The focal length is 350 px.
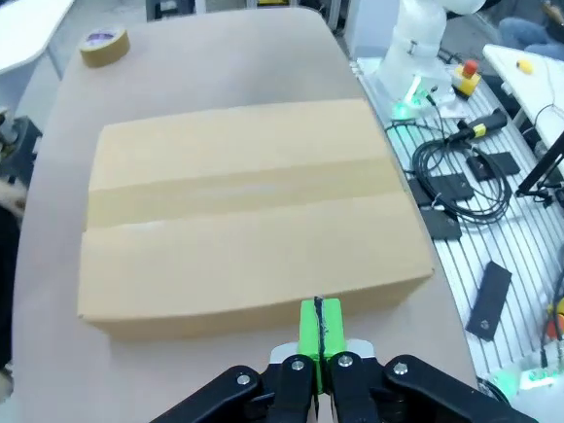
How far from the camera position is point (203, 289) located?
1.016ft

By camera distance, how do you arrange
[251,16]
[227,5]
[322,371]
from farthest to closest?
[227,5]
[251,16]
[322,371]

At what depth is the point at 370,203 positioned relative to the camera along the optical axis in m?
0.363

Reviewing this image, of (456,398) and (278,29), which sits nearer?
(456,398)

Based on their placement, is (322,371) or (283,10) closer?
(322,371)

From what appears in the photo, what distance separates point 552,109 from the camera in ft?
2.582

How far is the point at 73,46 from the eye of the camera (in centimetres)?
218.2

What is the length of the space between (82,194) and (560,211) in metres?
1.011

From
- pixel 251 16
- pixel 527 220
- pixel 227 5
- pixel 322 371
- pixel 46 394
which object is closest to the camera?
pixel 322 371

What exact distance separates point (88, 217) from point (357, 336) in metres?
0.333

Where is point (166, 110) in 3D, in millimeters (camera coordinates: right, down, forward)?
(-197, -173, 565)

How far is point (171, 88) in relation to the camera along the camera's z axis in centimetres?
59.2

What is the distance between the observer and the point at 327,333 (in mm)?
121

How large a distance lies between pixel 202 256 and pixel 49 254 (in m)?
0.273

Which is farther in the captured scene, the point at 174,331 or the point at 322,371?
the point at 174,331

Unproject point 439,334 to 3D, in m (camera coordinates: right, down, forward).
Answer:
(0.199, 0.155, 0.398)

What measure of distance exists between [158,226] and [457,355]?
386mm

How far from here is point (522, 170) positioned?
2.401 ft

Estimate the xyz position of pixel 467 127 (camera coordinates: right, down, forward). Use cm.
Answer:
(43.5, -19.9, 73.6)

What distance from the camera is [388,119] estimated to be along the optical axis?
788 millimetres

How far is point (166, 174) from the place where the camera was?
0.366 meters

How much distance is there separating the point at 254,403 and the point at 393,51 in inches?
31.93

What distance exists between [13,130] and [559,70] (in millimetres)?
2151
